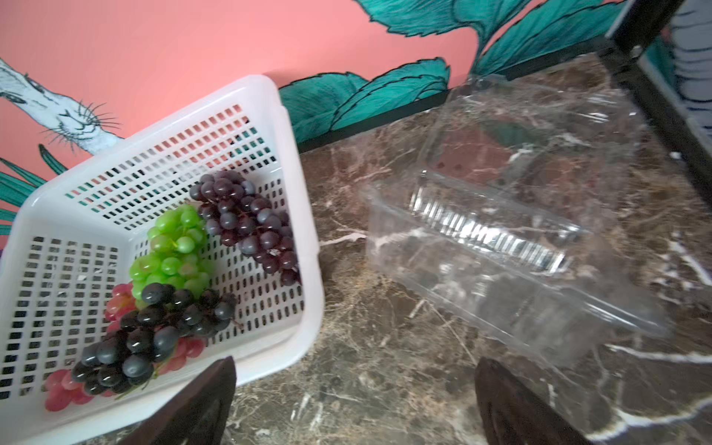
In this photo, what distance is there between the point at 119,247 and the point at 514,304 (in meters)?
0.505

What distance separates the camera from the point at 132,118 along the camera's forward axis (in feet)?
1.015

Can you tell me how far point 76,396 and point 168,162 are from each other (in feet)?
0.782

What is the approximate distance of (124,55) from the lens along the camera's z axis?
0.253 meters

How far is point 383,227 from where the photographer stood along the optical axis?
0.286 metres

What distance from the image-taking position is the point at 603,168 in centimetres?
24.4

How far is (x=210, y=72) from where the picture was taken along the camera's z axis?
28.0 centimetres

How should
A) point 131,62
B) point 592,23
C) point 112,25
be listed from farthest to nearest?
point 592,23 → point 131,62 → point 112,25

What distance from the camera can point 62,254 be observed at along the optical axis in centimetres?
31.2

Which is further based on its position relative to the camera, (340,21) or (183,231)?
(183,231)

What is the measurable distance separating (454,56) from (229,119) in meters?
0.278

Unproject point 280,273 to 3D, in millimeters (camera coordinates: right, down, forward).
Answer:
(-85, 49, 295)

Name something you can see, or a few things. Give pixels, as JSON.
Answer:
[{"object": "clear container", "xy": [501, 231]}]

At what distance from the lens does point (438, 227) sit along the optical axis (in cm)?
26.9

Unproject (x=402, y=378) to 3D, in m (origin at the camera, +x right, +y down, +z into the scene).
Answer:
(0.047, 0.132, 0.235)

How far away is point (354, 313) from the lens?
265 mm

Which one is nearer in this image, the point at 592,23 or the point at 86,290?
the point at 592,23

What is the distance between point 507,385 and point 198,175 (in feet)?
1.178
